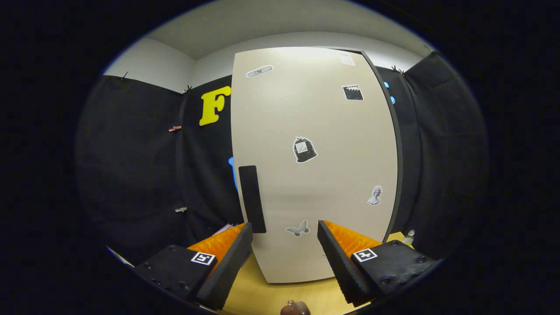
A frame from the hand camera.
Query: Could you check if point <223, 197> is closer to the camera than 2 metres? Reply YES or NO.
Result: YES
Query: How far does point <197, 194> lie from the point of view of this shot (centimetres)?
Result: 80.6 centimetres
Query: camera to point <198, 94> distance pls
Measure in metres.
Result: 0.799 metres
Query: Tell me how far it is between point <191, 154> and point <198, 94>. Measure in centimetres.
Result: 50.5 centimetres
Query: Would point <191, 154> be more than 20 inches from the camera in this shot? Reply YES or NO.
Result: YES
